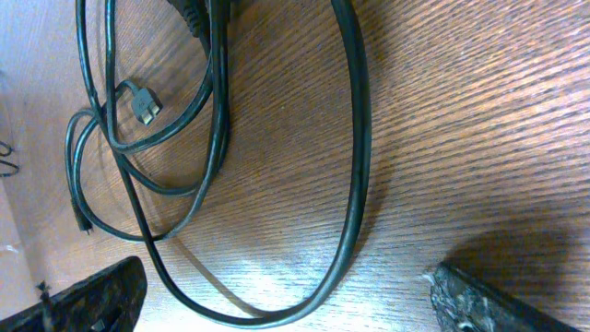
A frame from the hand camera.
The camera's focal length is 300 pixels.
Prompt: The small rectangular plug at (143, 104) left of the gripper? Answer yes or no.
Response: yes

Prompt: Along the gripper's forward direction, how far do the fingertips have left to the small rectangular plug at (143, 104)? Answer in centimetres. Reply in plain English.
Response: 11.5 cm ahead.

